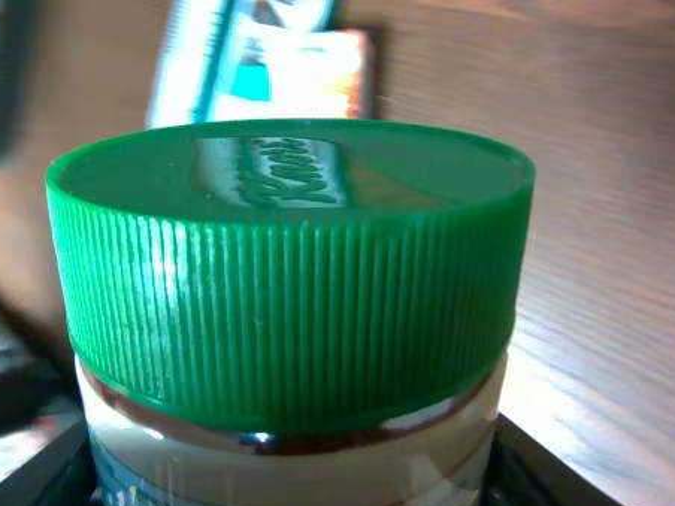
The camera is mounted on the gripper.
Viewed through the wrist-mounted camera, the green lid located at column 288, row 248 is displaced vertically from the gripper's boresight by 2.0 in up.
